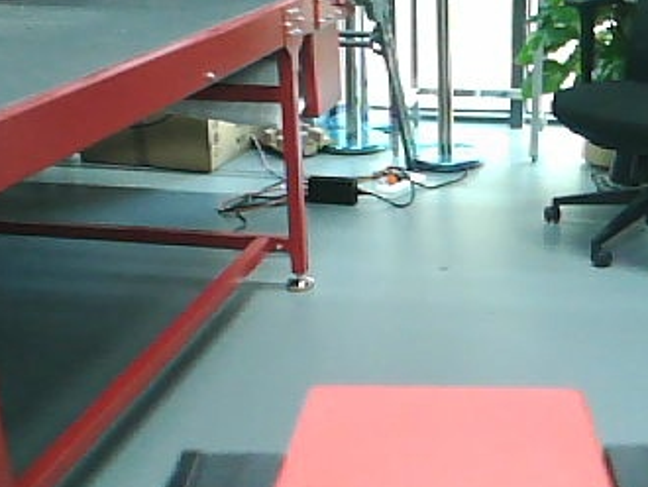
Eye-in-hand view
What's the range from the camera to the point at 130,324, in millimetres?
2544 mm
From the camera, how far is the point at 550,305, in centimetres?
276.2 cm
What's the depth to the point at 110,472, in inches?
74.2 in
